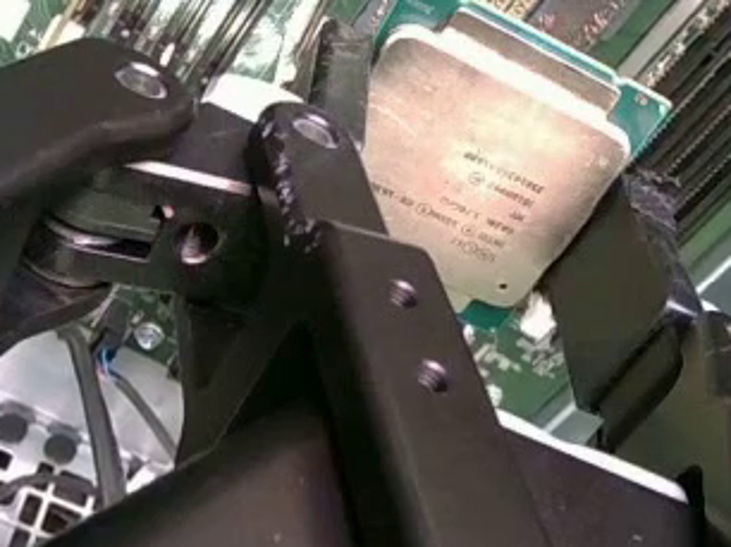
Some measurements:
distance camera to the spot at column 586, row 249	150 millimeters
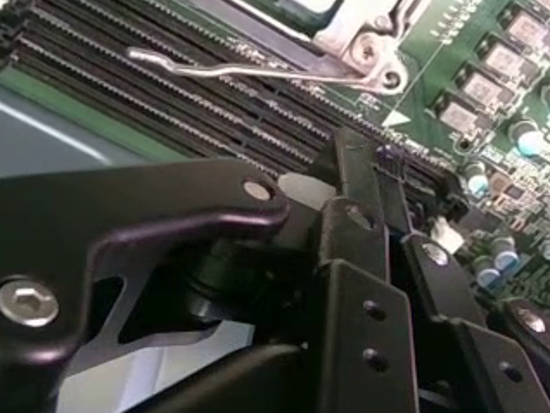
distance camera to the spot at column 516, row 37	185 millimeters
